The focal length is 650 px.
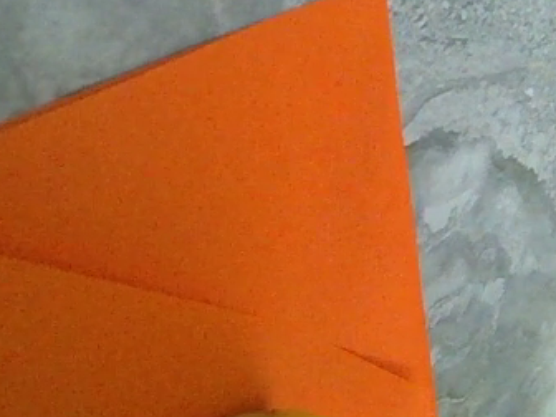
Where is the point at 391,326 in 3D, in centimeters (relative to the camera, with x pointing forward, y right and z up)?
(11.2, 1.9, -2.0)

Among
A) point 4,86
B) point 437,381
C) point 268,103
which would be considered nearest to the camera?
point 4,86

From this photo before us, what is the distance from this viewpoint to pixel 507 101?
12.8 centimetres

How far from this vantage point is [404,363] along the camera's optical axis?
0.12 metres

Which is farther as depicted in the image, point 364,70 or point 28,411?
point 364,70

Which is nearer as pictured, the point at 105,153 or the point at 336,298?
the point at 105,153

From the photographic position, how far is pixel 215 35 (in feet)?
0.22

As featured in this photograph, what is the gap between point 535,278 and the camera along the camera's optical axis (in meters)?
0.17

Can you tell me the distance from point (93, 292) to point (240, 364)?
0.085ft

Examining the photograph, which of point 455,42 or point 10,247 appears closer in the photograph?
point 10,247

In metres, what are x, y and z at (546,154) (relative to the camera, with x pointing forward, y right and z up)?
(0.154, 0.063, 0.013)

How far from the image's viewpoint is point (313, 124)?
8.2 centimetres

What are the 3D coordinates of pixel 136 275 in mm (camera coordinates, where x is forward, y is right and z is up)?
(67, -15, -7)

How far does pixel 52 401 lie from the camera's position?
0.208 ft

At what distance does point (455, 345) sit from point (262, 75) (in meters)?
0.09

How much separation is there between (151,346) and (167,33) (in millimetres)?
33

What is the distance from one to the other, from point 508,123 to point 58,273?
0.10m

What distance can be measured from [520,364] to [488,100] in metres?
0.10

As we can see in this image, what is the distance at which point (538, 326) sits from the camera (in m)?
0.19

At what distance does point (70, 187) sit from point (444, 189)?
0.08 metres

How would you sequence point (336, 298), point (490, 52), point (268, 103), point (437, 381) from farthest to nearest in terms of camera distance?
point (437, 381)
point (490, 52)
point (336, 298)
point (268, 103)

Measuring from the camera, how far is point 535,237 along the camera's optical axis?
6.50 inches

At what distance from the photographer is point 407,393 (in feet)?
0.41
